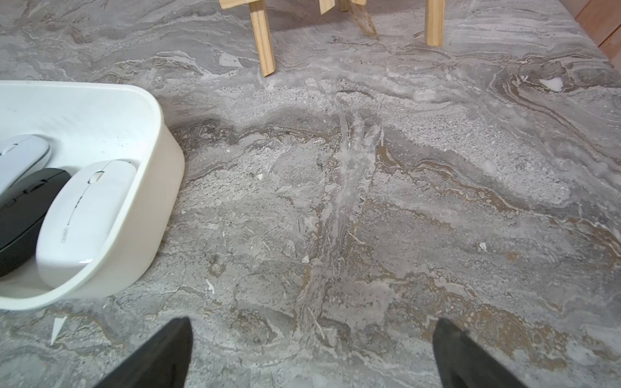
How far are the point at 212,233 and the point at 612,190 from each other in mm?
349

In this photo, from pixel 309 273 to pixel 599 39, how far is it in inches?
18.67

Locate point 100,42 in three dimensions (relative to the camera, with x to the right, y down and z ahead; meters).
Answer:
(-0.296, -0.200, 0.359)

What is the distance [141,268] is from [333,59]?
280 mm

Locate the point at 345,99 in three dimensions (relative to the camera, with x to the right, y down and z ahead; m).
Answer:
(0.038, -0.098, 0.282)

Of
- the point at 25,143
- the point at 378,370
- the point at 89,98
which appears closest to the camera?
the point at 378,370

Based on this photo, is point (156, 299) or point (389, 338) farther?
point (156, 299)

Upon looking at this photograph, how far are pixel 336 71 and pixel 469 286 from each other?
9.51 inches

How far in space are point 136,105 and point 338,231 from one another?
0.212 metres

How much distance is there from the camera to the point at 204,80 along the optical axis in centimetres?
31.0

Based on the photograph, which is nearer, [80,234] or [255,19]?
[80,234]

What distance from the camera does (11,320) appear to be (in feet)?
0.724

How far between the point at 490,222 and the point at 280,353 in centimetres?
19.6

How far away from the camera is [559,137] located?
0.244 m

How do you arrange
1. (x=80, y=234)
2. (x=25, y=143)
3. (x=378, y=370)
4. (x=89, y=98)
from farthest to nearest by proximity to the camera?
(x=25, y=143) > (x=89, y=98) > (x=80, y=234) > (x=378, y=370)

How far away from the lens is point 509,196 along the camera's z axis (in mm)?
226

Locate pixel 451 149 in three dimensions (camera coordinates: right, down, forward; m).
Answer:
(0.136, -0.041, 0.248)

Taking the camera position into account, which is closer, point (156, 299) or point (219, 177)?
point (156, 299)

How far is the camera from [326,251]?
0.220m

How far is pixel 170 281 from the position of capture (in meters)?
0.222

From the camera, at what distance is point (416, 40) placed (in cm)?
30.8

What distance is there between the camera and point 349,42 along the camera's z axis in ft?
1.036

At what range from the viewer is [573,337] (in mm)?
184
